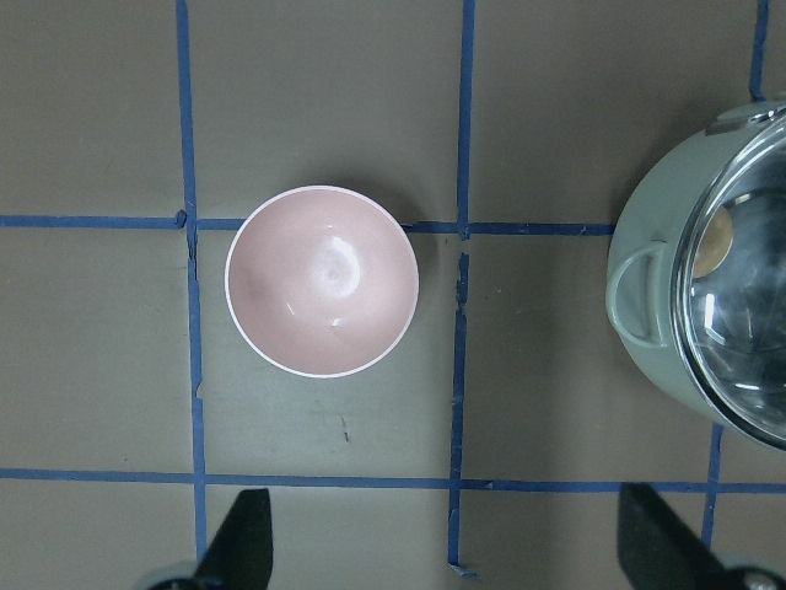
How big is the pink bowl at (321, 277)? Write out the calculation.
True size ≈ 14.8 cm
Opposite edges: (225, 281), (418, 281)
Size in pixels = 418 − 225 = 193 px
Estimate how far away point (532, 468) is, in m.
0.530
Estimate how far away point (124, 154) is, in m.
0.492
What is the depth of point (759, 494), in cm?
53.1
